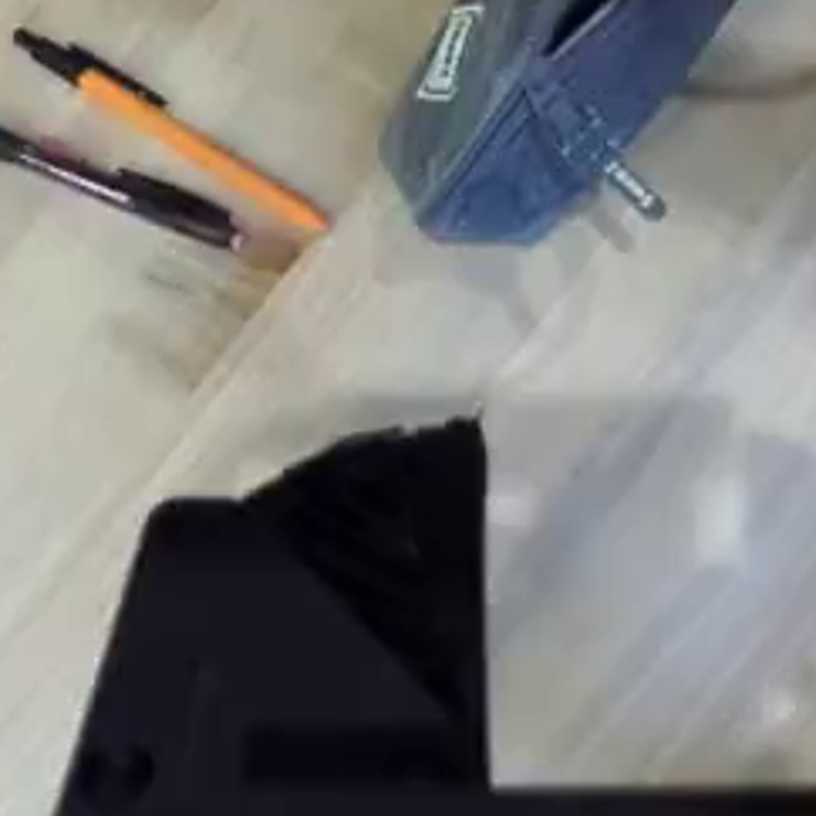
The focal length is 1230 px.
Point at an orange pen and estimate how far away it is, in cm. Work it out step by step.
Location: (106, 89)
Edges: (15, 31), (329, 223)
Apparent size = sqrt((329 - 15)^2 + (223 - 31)^2) = 368 px
Actual size: about 14.6 cm
Distance = focal length * actual size / apparent size = 1230 * 14.6 / 368 = 48.8 cm
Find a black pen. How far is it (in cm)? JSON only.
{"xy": [156, 200], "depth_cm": 48.0}
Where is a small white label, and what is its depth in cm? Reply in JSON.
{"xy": [443, 75], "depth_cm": 44.0}
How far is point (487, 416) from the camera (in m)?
0.480
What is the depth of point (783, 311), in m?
0.487
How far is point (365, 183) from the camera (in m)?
0.490
